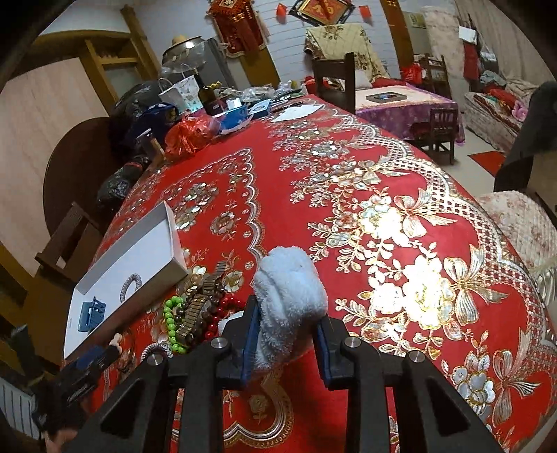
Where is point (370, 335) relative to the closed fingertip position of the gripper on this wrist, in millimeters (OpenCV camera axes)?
(71, 33, 22)

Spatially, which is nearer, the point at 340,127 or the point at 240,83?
the point at 340,127

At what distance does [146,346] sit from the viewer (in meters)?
0.212

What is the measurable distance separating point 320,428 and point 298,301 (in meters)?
0.116

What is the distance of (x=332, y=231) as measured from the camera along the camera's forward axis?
0.233m

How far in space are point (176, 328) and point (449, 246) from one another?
0.972 ft

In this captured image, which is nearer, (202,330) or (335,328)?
(335,328)

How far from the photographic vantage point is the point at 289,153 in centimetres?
39.9

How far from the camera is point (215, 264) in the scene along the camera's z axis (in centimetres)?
26.3

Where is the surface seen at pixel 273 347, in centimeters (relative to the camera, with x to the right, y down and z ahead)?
(-0.3, 4.8, 9.5)

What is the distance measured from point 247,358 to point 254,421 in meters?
0.114

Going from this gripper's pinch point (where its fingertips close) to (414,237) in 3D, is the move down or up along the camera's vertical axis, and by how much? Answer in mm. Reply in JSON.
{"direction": "up", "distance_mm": 47}

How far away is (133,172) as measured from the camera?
89.3 cm

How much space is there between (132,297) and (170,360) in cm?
22.5

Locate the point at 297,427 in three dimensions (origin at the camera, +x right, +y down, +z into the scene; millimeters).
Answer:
(13, 136, 120)

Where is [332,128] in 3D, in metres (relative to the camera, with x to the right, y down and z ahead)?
(0.121, -0.276, 0.430)

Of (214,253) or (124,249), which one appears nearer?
(214,253)

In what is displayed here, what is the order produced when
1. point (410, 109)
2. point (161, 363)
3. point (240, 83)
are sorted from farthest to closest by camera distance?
point (240, 83) → point (410, 109) → point (161, 363)

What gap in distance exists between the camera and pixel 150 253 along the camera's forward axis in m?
0.337

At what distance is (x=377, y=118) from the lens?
4.389 feet

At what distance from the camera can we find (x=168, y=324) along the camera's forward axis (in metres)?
0.216

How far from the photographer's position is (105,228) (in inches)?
33.46

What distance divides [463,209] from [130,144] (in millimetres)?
1144

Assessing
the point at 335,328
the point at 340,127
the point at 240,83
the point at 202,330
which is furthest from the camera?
the point at 240,83

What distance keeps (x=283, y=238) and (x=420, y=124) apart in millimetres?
1869

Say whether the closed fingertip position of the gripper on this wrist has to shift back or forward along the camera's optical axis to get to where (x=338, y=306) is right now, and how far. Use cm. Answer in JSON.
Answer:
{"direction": "forward", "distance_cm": 4.9}

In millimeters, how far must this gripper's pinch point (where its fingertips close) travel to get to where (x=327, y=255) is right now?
103
